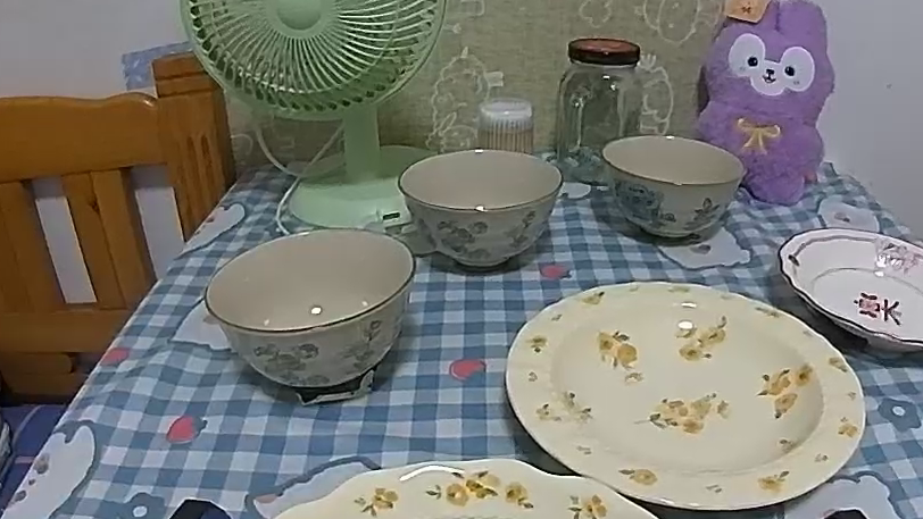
Q1. In this wrist-camera shot, is the smaller bowl at 488,218 to the right or the left of the purple plush toy?
1: right
2: left
A1. 2

Q2. The smaller bowl at 488,218 narrower than 23cm?
1: No
2: Yes
A2. 2

Q3. The purple plush toy doesn't move. Which direction in the frame, up or down, does the smaller bowl at 488,218 have to travel to reach it?
1: up
2: down
A3. 1

